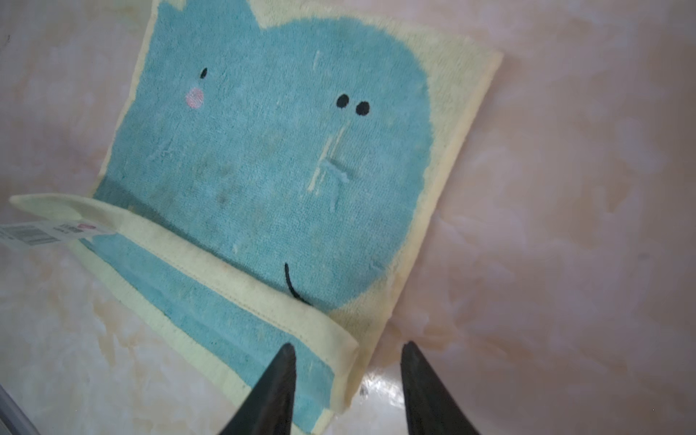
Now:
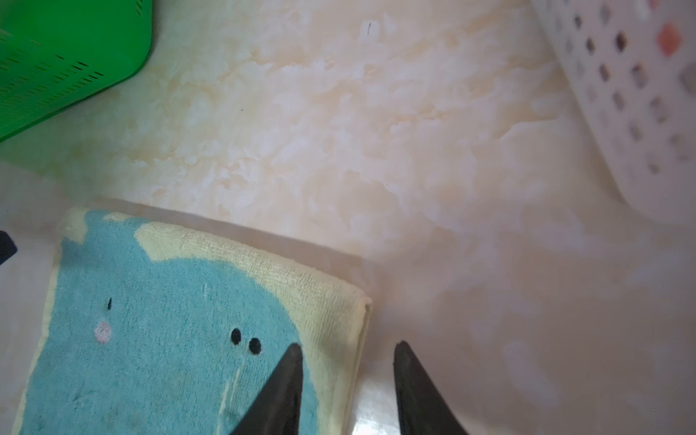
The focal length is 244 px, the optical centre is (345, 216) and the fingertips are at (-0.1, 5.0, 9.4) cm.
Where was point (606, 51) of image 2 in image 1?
out of view
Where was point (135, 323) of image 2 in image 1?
[231, 89]
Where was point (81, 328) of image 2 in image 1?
[169, 95]
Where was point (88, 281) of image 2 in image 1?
[180, 51]
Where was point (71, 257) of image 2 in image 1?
[165, 24]
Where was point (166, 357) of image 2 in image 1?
[264, 119]
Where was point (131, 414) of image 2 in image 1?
[221, 165]
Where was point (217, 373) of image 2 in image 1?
[319, 130]
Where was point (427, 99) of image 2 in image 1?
out of view
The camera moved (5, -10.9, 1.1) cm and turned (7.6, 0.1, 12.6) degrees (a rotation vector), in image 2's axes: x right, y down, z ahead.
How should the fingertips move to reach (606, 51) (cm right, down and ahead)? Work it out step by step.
In image 1: out of view, so can't triangulate
Estimated depth ≈ 7.8 cm
Right of the camera ≈ 8.4 cm
Down from the camera ≈ -5.0 cm
From the fingertips = (right, down, depth) - fingertips = (8.4, -5.0, 7.8) - (-0.1, 5.0, 9.4) = (8.5, -10.0, -1.6) cm
Between the fingers? no
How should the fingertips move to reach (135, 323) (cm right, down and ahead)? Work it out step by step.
In image 1: (231, 89)
Lens distortion: small, but non-square pixels can throw off triangulation
Estimated depth ≈ 16.5 cm
Right of the camera ≈ -14.3 cm
Down from the camera ≈ 6.7 cm
From the fingertips = (right, down, depth) - fingertips = (-14.3, 6.7, 16.5) - (-0.1, 5.0, 9.4) = (-14.2, 1.7, 7.1) cm
Between the fingers? no
